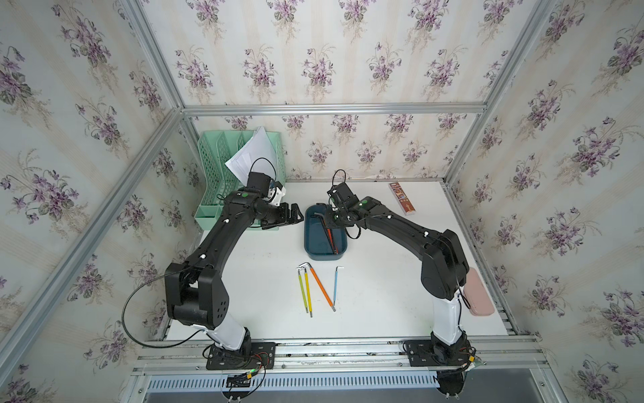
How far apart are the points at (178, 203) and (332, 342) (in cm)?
77.7
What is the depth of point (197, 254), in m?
0.469
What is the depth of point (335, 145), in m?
1.128
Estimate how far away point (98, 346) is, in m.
0.624
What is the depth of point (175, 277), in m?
0.436
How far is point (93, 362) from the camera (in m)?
0.611
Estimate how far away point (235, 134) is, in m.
1.047
